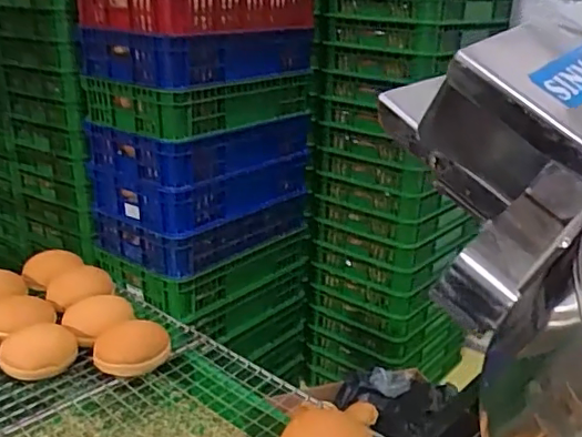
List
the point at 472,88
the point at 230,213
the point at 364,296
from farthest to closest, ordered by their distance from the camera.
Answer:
1. the point at 364,296
2. the point at 230,213
3. the point at 472,88

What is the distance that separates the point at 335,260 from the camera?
7.239 feet

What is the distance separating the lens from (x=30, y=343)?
3.263 ft

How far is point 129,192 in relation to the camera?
1.75 m

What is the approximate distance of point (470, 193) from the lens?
345 mm

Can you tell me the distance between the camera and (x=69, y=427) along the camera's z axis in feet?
2.99

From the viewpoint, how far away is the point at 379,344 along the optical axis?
2.17 metres

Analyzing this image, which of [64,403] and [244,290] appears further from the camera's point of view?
[244,290]

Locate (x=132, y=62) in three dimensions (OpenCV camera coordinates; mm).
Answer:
(-392, -386, 1566)

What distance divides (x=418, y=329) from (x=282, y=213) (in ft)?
2.00

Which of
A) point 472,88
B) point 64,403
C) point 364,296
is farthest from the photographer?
point 364,296

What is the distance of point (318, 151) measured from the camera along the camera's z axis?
2.07m

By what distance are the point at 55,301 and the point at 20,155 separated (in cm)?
105.3

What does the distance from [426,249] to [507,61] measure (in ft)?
5.78

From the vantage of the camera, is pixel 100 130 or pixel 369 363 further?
pixel 369 363

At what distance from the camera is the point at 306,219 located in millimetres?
2156

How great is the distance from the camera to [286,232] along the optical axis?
2083 mm

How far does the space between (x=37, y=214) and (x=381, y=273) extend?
113.7cm

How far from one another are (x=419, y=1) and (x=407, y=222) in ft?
2.21

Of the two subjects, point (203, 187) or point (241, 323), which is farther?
point (241, 323)

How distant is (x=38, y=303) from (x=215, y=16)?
2.890ft

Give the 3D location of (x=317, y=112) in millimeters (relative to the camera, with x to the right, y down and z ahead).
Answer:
(87, -343, 2030)

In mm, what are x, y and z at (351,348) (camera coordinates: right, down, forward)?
(221, 471, 2257)
